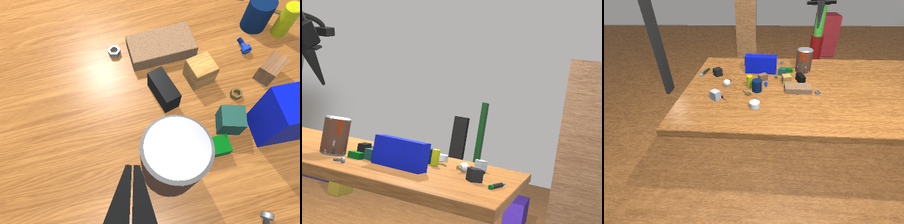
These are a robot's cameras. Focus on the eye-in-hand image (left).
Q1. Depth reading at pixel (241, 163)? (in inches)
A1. 13.1 in

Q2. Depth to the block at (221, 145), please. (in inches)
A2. 12.8 in

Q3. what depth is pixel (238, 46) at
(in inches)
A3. 16.7 in

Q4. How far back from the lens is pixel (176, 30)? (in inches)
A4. 16.1 in

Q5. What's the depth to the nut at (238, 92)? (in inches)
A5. 15.0 in

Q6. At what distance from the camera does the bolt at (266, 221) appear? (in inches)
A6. 11.4 in

